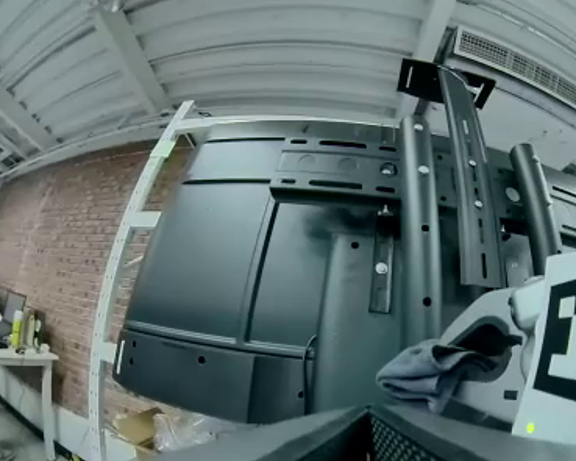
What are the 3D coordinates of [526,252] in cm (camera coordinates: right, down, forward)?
(41.9, 1.5, 28.4)

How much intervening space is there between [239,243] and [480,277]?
1.320ft

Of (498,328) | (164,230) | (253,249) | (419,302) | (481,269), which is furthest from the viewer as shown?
(164,230)

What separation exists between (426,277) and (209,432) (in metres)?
0.76

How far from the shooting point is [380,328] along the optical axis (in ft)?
0.93

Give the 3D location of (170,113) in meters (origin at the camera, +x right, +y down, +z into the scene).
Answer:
(-1.057, -1.043, 2.096)

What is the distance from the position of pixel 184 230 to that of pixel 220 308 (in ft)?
0.63

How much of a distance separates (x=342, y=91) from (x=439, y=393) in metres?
2.06

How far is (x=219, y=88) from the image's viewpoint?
202.6 centimetres

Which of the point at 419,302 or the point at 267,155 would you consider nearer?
the point at 419,302

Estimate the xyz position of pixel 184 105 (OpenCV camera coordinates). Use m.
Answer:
(-0.476, -0.562, 1.067)

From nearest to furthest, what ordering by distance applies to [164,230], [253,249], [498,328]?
[498,328] → [253,249] → [164,230]

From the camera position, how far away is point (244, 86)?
1963 mm

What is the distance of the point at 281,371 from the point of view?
30.7 cm

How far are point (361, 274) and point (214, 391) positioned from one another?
27.8 cm

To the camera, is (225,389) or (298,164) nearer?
(225,389)

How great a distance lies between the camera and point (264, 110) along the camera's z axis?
6.890 feet

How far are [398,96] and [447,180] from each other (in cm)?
168.3

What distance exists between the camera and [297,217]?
1.478 ft

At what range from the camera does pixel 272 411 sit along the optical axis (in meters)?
0.28

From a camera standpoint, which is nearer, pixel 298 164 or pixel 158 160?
pixel 298 164

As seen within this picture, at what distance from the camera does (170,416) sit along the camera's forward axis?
554 millimetres

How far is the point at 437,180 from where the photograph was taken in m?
0.34
